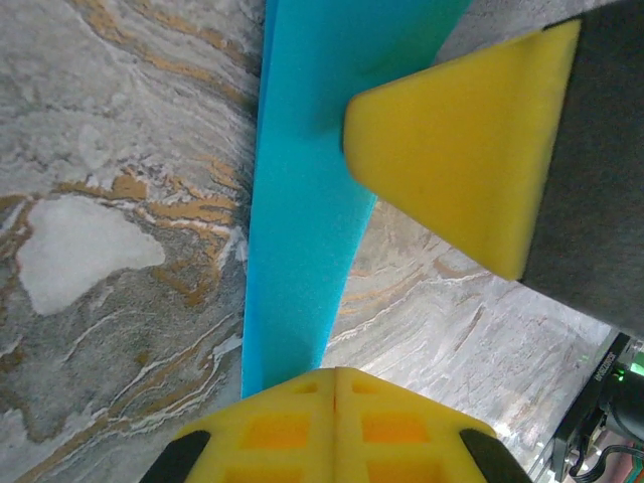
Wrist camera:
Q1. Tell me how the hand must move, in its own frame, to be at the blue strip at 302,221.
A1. 7 mm to the left, then 37 mm up, then 14 mm forward.

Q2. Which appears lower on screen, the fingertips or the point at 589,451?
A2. The point at 589,451.

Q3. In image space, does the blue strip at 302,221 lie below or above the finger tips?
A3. Above.

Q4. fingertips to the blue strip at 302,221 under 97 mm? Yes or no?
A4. Yes.

